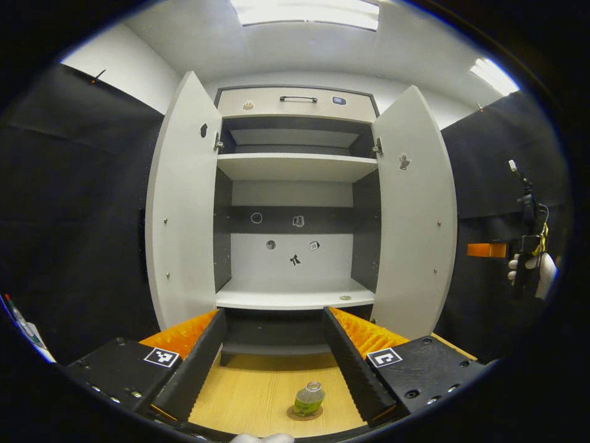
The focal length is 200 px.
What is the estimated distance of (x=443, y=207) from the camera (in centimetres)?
27.4

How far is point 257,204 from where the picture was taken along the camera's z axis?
72.4 centimetres

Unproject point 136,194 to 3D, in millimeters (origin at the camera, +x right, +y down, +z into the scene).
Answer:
(-812, -167, 773)

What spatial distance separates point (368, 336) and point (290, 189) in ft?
2.224

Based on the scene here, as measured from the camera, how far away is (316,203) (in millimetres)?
744

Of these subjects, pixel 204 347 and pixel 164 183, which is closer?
pixel 204 347

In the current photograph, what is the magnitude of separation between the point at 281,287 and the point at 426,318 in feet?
1.552

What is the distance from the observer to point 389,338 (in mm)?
90

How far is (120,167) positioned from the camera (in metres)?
0.639

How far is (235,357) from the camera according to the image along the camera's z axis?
0.548 m

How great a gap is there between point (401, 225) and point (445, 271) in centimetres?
18.2

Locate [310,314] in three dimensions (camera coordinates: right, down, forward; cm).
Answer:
(6.6, 42.0, 71.9)

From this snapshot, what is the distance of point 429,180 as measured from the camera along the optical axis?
30.8cm

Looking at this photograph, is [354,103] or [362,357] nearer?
[362,357]

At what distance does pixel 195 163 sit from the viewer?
0.363 metres

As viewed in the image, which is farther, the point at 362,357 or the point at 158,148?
the point at 158,148

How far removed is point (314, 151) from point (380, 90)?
164.6cm
